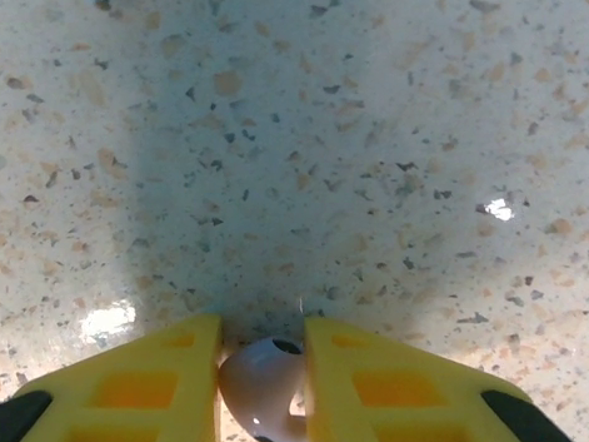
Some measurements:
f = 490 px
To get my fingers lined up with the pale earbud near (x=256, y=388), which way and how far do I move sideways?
1 millimetre left

